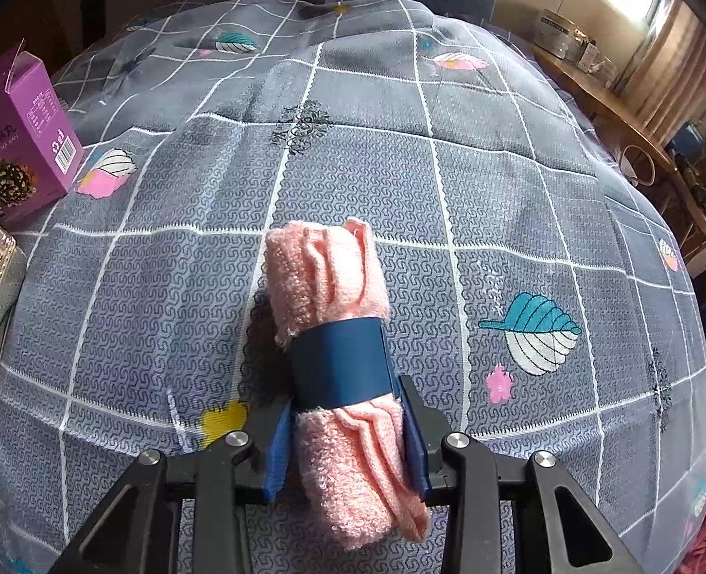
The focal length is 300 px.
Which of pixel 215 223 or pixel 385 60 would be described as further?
pixel 385 60

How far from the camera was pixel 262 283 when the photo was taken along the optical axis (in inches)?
5.69

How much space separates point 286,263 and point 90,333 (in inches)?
4.98

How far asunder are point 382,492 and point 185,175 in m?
0.209

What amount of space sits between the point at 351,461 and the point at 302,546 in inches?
2.28

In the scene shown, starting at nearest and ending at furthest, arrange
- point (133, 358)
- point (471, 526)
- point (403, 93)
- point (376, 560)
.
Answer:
1. point (471, 526)
2. point (376, 560)
3. point (133, 358)
4. point (403, 93)

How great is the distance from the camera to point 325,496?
77 mm

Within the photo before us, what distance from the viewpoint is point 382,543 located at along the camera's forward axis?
93mm

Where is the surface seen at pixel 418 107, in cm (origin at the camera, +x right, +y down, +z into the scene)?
(5.8, -16.0, 22.8)

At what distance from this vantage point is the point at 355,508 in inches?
2.92

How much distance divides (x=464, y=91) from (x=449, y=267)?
21.7cm

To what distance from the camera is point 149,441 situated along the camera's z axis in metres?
0.100

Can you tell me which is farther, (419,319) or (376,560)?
(419,319)

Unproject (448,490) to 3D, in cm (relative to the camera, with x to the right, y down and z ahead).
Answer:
(2.6, 5.3, 6.3)

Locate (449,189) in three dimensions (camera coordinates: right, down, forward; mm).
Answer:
(66, -67, 191)

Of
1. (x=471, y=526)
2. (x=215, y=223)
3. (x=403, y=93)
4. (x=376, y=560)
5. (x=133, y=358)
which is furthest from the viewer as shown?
(x=403, y=93)

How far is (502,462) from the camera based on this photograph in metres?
0.069

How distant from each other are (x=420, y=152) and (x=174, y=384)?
0.711 ft

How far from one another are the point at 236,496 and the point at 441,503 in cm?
5.5

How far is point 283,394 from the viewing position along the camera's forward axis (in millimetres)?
100

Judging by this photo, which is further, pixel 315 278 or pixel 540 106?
pixel 540 106

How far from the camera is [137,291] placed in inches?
5.23

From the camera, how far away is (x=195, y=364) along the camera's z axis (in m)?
0.121
